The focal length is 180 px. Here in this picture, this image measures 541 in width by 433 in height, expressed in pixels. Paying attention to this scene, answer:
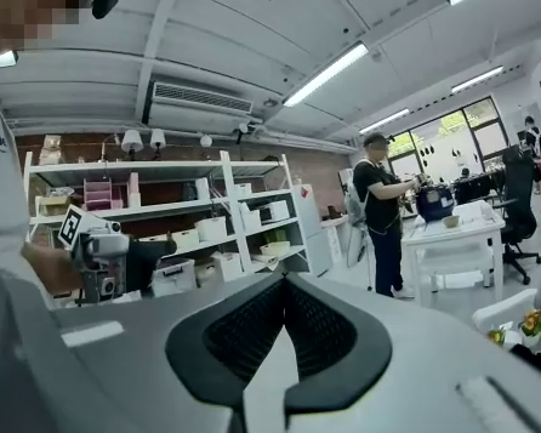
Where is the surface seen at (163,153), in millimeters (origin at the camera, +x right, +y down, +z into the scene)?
(-1507, -818, 2266)

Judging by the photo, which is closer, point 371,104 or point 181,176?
point 181,176

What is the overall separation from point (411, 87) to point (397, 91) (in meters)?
0.304

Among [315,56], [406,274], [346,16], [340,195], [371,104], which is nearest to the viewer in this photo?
[346,16]

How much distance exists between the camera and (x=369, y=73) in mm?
2047

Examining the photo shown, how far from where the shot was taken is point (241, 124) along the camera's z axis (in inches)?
92.41

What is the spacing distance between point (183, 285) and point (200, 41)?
2.329m

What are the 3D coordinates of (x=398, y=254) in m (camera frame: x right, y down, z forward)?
(1.108, 0.371, 1.409)

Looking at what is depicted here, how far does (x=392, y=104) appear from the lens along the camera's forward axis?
2.740 meters

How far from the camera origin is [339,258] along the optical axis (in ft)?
10.981

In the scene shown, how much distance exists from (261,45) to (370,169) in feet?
5.648

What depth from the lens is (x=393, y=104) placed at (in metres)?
2.755

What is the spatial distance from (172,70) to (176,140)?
101.8 cm

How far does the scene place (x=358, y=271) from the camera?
2.713 meters

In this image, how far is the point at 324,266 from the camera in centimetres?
299.4

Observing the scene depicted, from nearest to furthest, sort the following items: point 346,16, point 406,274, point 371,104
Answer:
1. point 346,16
2. point 406,274
3. point 371,104

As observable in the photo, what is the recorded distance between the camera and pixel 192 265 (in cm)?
165.5

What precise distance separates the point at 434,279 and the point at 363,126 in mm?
3805

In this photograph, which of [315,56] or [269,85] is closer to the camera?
[315,56]

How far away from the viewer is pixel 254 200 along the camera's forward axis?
2729mm

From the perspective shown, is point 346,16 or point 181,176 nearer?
point 346,16

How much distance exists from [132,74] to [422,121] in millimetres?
5651

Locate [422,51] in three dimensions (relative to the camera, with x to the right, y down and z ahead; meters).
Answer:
(2.244, -2.340, 1.460)
